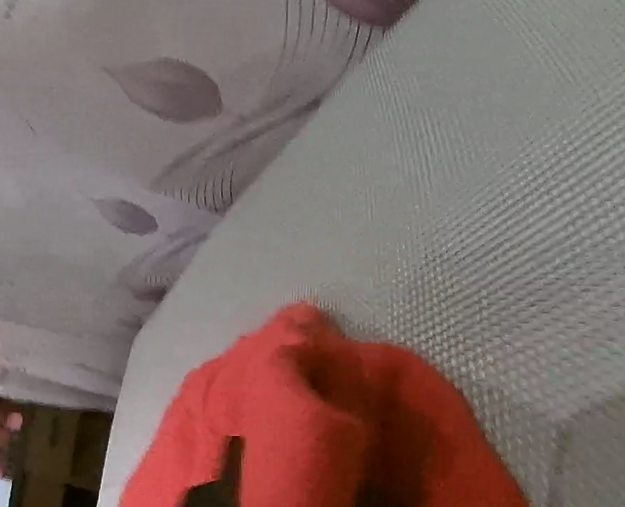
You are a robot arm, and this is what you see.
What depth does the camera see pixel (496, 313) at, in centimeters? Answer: 11.4cm.
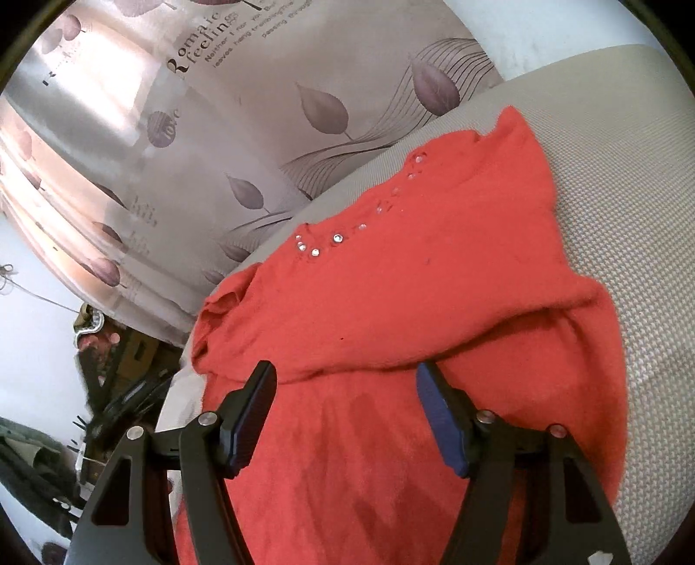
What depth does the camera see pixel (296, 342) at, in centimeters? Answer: 21.9cm.
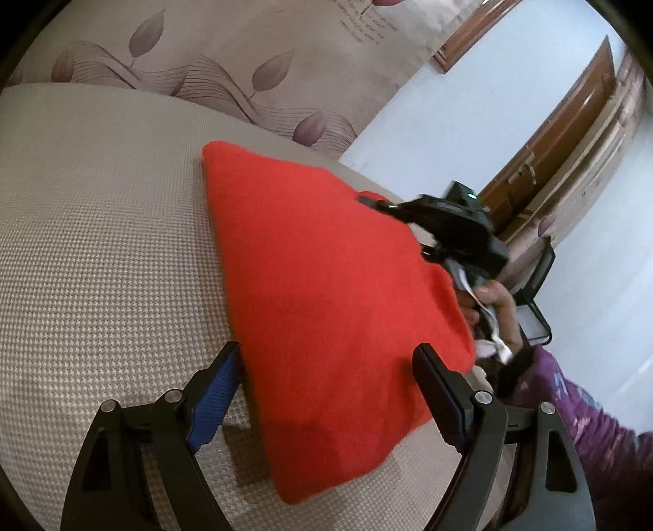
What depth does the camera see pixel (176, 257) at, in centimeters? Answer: 13.2cm.
